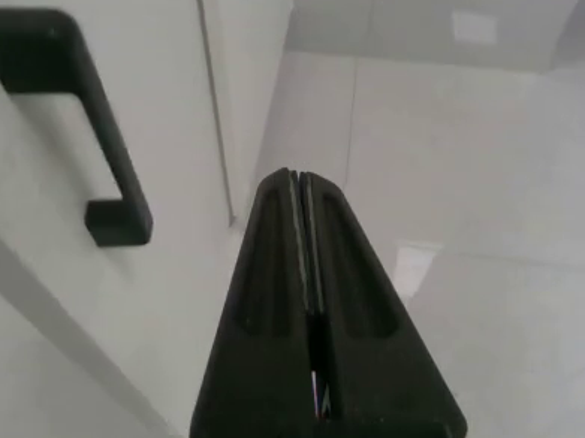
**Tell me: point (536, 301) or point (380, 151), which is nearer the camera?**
Point (536, 301)

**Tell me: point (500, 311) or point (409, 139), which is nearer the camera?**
Point (500, 311)

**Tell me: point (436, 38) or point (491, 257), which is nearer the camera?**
Point (491, 257)

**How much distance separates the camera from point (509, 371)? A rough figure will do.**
731 mm

